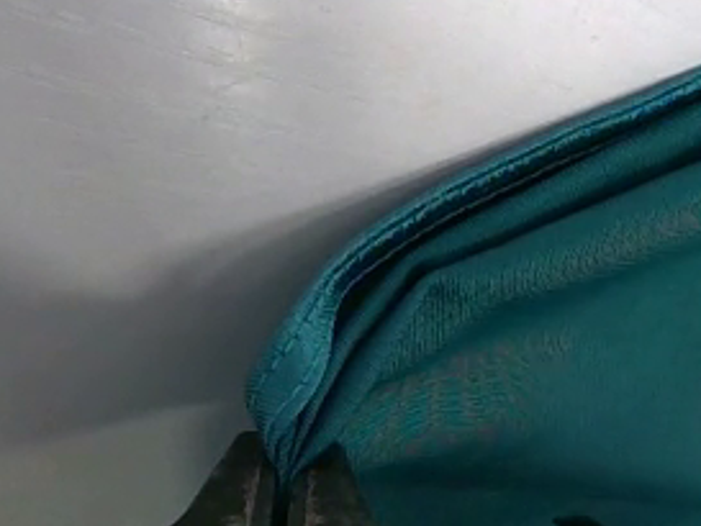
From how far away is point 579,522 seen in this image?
211 mm

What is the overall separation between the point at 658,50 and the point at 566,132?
20 millimetres

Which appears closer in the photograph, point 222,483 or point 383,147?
point 222,483

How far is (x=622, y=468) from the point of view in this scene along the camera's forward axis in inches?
8.80

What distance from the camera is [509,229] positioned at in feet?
0.514

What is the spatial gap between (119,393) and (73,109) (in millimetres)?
49

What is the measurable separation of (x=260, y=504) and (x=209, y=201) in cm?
4.2

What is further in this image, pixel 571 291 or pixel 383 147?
pixel 571 291

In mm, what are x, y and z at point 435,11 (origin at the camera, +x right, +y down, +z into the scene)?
(11, -32, 131)

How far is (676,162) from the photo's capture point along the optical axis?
6.63 inches

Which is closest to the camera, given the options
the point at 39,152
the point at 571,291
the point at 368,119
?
the point at 39,152

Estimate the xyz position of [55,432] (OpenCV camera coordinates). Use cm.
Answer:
(-4.3, 2.5, 14.4)

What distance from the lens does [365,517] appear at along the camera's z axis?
4.19 inches

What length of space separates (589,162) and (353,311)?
45 millimetres

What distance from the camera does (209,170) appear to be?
0.129 metres

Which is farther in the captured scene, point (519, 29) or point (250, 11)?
point (519, 29)

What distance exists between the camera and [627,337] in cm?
19.3

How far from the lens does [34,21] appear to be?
10.6cm

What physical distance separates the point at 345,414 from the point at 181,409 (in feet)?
0.087

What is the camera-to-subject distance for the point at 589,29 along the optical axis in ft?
0.484

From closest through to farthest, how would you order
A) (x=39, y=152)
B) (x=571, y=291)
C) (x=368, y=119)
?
1. (x=39, y=152)
2. (x=368, y=119)
3. (x=571, y=291)

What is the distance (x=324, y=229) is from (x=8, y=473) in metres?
0.059

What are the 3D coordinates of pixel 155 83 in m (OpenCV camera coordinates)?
(-0.023, -0.021, 0.117)
